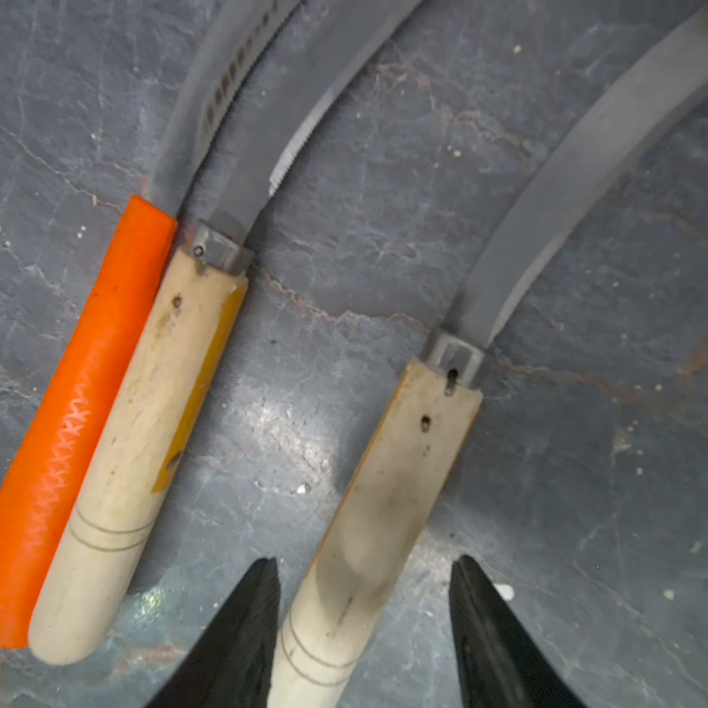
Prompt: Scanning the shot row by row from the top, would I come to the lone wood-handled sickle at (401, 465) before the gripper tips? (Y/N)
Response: Y.

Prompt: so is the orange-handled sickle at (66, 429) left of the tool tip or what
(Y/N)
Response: Y

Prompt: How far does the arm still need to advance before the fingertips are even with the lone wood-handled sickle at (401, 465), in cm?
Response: That'd be 1.3 centimeters.

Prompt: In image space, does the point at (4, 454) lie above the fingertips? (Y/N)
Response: Y.

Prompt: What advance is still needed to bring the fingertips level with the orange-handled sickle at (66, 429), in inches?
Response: About 1.4 inches, forward only.

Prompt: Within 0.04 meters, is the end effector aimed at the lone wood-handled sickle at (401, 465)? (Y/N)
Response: Y

